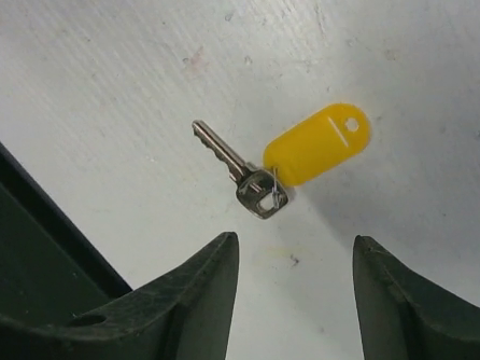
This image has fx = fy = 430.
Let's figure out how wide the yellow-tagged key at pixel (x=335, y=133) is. 0.9 inches
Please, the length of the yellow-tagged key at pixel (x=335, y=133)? 1.7 inches
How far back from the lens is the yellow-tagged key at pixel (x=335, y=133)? 6.6 inches
